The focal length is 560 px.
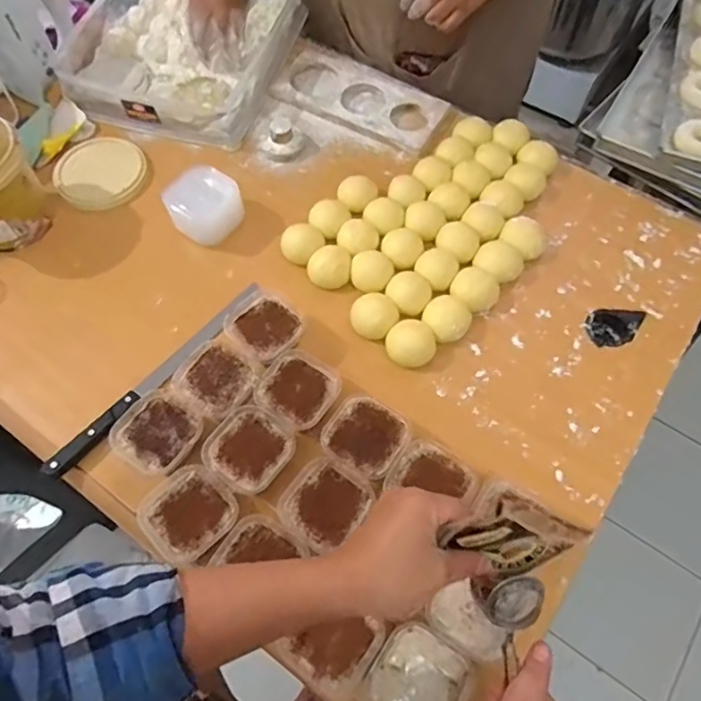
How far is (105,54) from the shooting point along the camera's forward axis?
0.859m

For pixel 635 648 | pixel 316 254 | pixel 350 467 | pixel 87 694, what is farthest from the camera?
pixel 635 648

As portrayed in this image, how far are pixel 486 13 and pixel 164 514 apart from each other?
827mm

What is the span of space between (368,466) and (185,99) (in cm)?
61.0

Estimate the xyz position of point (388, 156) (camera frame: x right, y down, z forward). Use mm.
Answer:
(54, -276, 796)

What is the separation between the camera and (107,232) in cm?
75.2

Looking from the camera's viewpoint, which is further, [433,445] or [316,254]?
[316,254]

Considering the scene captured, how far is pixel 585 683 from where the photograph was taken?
116.9 cm

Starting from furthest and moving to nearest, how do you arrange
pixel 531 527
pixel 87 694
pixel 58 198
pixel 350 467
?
pixel 58 198, pixel 350 467, pixel 531 527, pixel 87 694

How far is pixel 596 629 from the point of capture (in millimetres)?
1388

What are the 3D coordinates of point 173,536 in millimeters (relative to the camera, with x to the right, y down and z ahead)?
(-166, 175, 523)

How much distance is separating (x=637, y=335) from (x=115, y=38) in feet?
2.846

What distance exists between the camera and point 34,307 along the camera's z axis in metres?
0.686

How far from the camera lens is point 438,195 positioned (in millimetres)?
744

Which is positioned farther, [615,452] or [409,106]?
[409,106]

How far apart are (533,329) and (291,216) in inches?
13.58

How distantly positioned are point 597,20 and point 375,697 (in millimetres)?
1767

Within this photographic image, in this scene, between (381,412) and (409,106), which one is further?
(409,106)

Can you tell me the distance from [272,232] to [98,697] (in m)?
0.570

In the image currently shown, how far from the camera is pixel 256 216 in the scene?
0.750m

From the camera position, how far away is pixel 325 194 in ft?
2.464

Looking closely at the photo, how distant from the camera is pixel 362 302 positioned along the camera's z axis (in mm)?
665

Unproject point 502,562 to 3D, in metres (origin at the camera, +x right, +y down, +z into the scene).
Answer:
(0.109, 0.152, 0.399)
